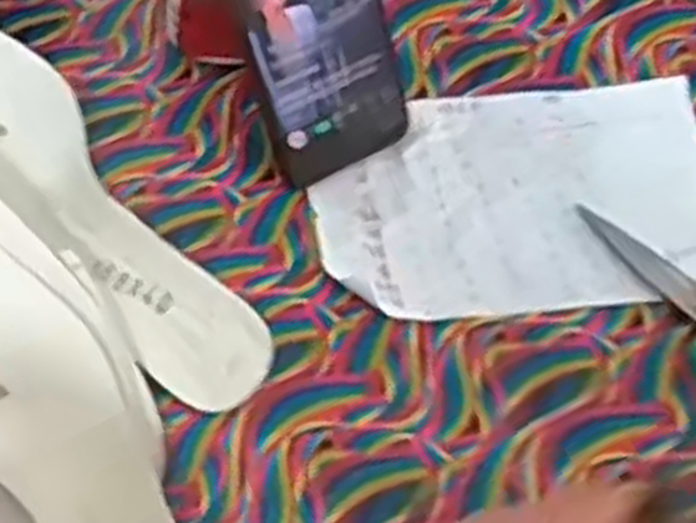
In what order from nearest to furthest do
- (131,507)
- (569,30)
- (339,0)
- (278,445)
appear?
(131,507)
(278,445)
(339,0)
(569,30)

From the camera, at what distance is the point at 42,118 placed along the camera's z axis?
481 millimetres

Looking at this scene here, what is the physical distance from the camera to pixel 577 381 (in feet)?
1.573

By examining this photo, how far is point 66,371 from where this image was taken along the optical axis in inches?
15.44

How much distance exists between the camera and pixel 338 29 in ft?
1.615

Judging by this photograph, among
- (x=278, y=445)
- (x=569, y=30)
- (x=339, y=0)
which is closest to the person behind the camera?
(x=278, y=445)

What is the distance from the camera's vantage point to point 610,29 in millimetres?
592

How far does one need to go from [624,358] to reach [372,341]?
0.381ft

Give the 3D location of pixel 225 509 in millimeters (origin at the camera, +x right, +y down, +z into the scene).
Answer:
(-52, 107, 421)

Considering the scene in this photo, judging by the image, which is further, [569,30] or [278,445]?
[569,30]

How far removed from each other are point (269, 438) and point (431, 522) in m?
0.078

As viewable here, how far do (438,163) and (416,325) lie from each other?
9.5 cm

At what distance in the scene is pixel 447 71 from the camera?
566 millimetres

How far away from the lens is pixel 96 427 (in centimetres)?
38.8

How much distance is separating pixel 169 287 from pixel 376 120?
143mm

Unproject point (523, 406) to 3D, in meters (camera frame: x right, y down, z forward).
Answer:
(0.078, 0.066, 0.467)

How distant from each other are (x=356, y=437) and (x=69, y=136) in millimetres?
203

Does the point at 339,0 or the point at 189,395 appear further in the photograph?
the point at 339,0

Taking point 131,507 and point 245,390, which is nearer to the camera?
point 131,507

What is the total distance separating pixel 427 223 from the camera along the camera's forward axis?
51.2 centimetres

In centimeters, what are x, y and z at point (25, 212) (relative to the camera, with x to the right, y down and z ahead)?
(-15.8, -2.4, 47.1)

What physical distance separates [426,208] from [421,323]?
0.066 meters

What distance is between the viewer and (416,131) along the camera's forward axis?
537mm
